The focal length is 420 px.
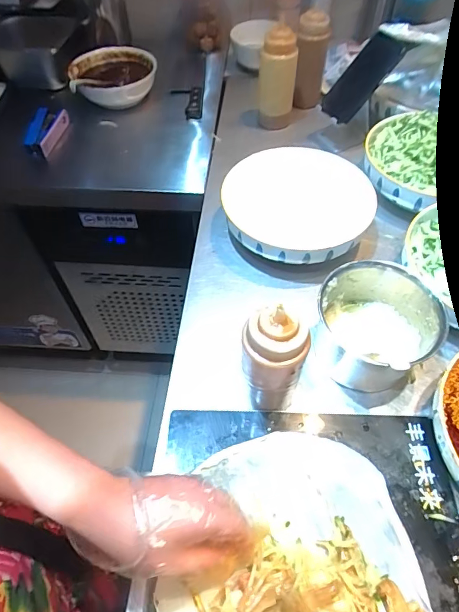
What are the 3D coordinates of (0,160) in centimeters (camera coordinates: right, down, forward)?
(-42.7, -27.3, 77.7)

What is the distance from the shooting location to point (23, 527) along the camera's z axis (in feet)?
1.311

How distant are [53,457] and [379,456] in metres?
0.327

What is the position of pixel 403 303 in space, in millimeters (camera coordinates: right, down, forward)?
(222, -3, 533)

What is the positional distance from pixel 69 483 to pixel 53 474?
1.4cm

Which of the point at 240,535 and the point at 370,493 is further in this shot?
the point at 370,493

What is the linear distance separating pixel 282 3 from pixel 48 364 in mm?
1262

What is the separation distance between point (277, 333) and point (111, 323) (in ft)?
2.770

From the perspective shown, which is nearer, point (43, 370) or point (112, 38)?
point (112, 38)

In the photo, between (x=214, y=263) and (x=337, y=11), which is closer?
(x=214, y=263)

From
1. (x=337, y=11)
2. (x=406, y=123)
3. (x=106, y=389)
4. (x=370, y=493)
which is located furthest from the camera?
(x=106, y=389)

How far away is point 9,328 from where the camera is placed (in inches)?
45.63

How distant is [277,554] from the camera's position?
386mm

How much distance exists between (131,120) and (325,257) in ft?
1.795

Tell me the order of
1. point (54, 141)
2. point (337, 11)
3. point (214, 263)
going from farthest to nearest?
point (337, 11) → point (54, 141) → point (214, 263)

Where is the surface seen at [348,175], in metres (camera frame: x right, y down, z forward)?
(0.187, -0.205, 0.653)

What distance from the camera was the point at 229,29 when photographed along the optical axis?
1.055m

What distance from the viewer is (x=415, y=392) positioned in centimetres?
51.5

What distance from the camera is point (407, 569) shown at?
0.383 meters

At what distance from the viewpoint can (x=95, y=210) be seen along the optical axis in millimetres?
783

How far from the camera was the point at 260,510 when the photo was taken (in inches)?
16.12

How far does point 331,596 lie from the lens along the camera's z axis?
0.356 meters

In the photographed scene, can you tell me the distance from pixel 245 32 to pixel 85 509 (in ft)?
3.587
